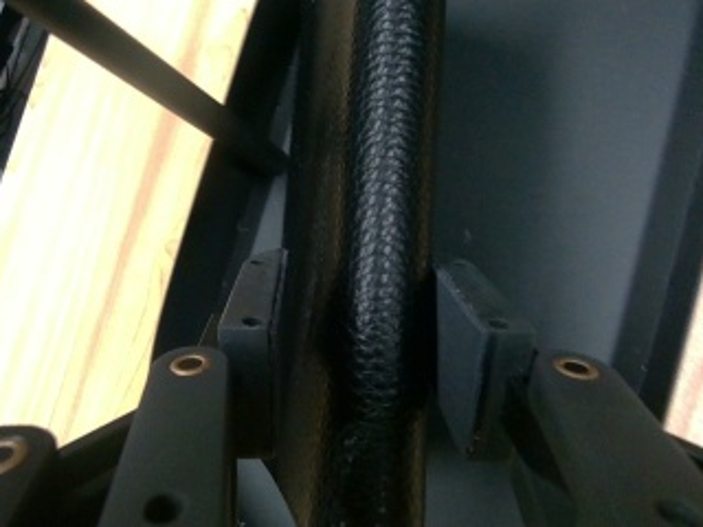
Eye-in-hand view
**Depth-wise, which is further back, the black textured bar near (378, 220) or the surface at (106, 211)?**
the surface at (106, 211)

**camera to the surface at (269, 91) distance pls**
19.8 centimeters

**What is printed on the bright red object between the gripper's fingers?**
It's black, not red, with no visible print.

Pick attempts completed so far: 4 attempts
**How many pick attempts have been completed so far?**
So far, 4 attempts have been completed.

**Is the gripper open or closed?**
The gripper is open, with its fingers apart on either side of a dark textured object.

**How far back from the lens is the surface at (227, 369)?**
7.0 centimeters

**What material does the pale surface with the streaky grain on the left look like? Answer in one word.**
Wood

